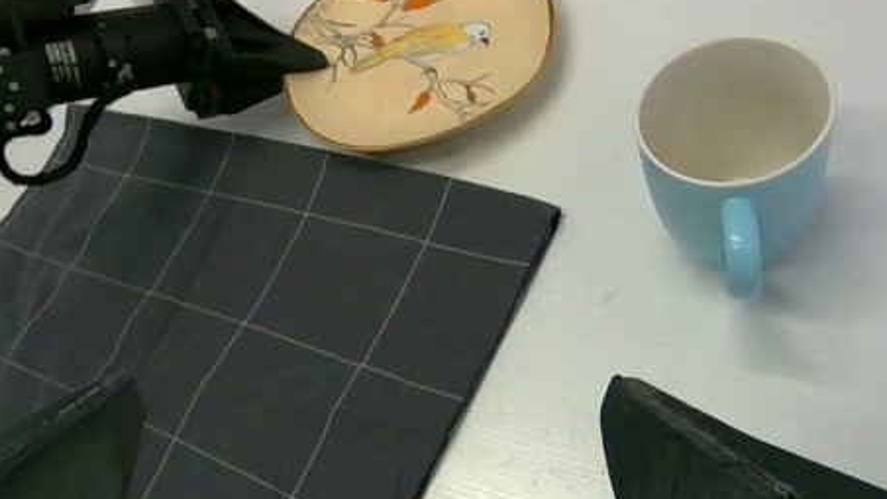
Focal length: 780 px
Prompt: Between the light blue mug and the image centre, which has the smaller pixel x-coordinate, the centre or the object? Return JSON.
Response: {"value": "the centre"}

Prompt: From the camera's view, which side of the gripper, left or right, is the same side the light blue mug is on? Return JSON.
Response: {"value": "right"}

